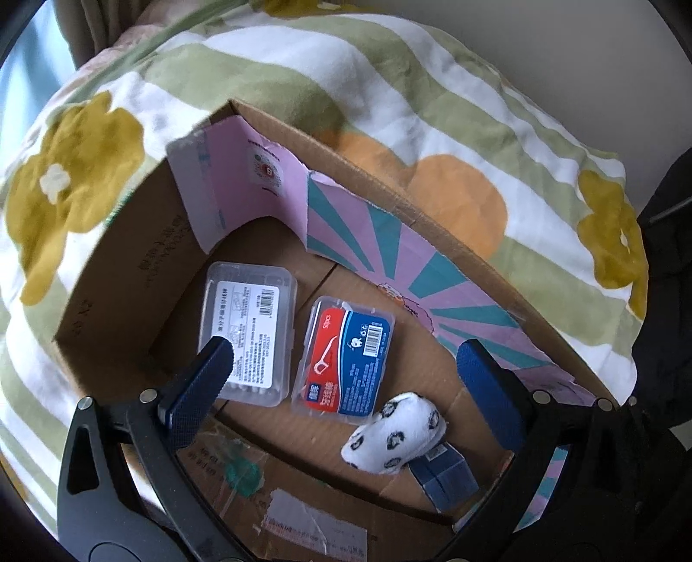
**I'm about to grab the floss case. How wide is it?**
2.1 inches

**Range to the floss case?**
6.2 inches

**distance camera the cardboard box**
4.6 inches

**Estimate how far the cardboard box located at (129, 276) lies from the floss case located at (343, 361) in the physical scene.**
5.5 inches

